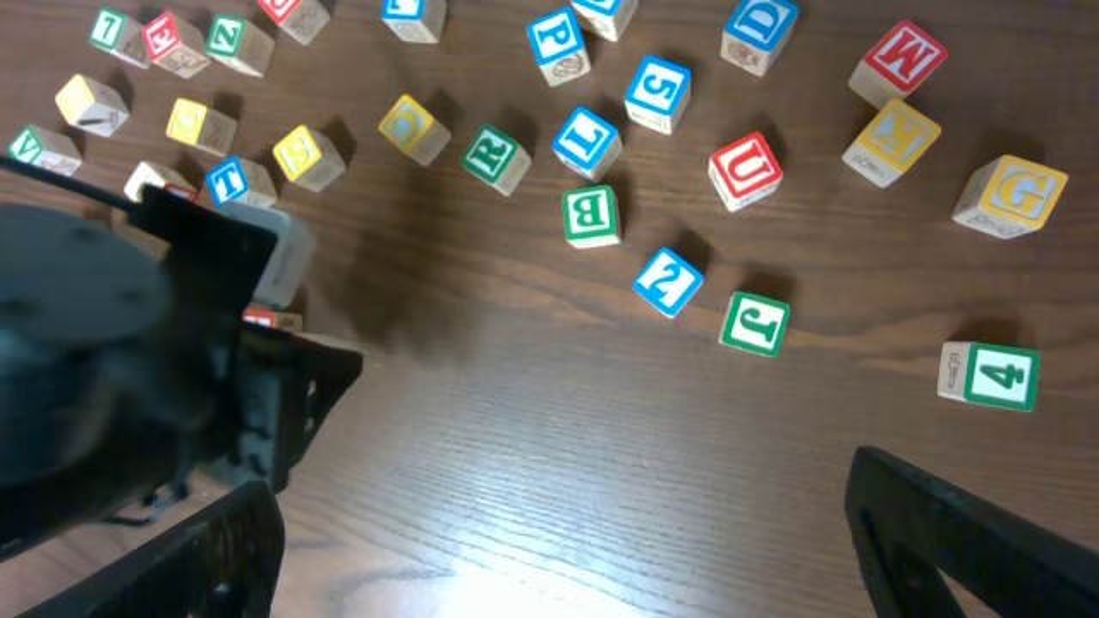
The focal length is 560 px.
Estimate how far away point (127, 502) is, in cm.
22.0
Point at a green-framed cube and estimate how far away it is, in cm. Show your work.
Location: (758, 318)
Endpoints: (727, 316), (785, 332)
Size in the image = √((785 − 727)² + (332 − 316)²) = 60 px
Real size ≈ 3.1 cm
Distance = focal length × real size / size in the image = 560 × 3.1 / 60 = 28.9 cm
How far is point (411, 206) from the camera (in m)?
0.390
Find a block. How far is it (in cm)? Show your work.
Location: (883, 153)
Endpoints: (869, 124), (914, 163)
Size in the image = √((914 − 869)² + (163 − 124)²) = 60 px
Real size ≈ 3.1 cm
Distance = focal length × real size / size in the image = 560 × 3.1 / 60 = 28.9 cm
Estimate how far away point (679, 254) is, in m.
0.343
